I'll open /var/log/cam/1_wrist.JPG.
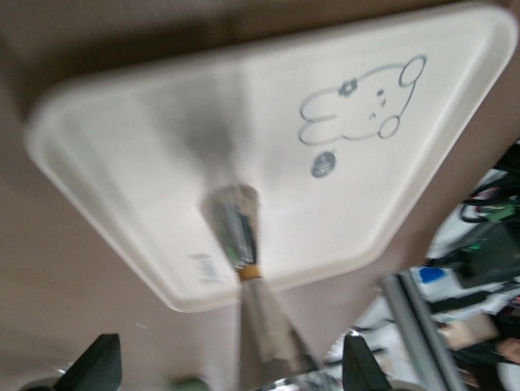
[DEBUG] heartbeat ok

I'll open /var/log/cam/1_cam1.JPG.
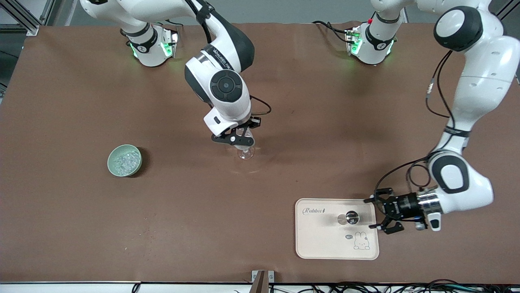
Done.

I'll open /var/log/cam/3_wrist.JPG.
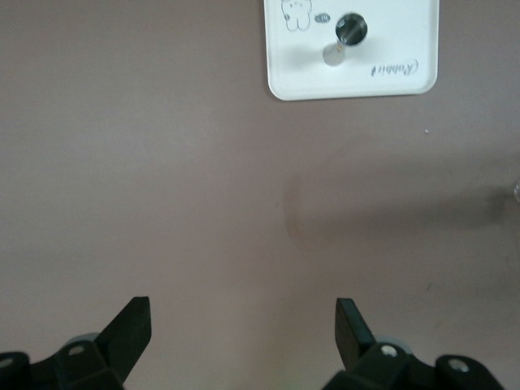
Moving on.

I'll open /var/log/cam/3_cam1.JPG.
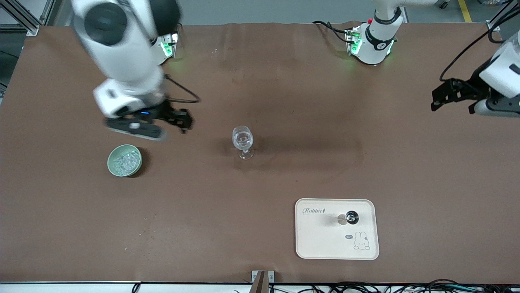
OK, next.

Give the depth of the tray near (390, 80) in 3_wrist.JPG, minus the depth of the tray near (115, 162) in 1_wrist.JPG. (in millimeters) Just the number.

386

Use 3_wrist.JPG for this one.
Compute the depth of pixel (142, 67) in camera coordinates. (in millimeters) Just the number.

567

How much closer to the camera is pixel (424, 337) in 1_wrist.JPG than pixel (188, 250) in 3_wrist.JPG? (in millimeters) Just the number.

167

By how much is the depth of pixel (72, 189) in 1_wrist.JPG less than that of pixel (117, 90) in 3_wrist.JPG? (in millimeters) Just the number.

383

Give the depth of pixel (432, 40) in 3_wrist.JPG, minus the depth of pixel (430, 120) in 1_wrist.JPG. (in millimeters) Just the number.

335

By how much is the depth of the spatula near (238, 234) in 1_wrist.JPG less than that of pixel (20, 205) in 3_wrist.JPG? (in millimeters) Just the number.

365

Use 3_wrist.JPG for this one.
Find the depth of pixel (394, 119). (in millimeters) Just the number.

589

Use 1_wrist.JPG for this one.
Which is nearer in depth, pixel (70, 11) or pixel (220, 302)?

pixel (70, 11)

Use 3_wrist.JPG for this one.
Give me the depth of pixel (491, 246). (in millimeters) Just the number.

631

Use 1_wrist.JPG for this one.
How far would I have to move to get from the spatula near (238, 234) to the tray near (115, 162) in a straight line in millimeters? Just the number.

85

